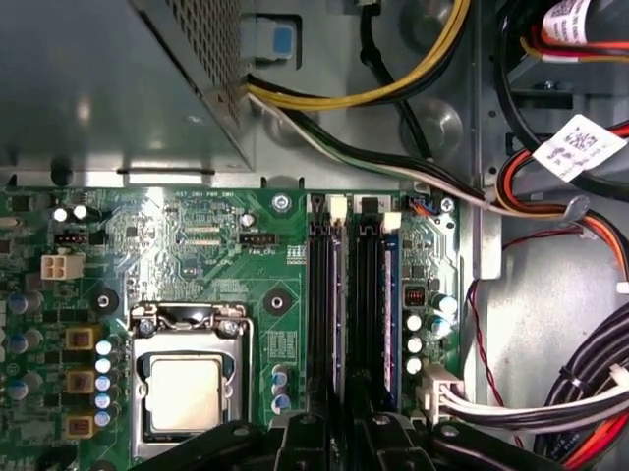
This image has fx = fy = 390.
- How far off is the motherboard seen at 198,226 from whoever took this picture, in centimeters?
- 17.0 cm.
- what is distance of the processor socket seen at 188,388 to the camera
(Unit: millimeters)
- 163 mm.
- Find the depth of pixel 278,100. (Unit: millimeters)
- 152 mm.
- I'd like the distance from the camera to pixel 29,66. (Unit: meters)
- 0.072 m.
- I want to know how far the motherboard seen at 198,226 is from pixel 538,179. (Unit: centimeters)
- 13.5 cm.
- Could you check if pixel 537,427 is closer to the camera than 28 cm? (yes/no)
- Yes.
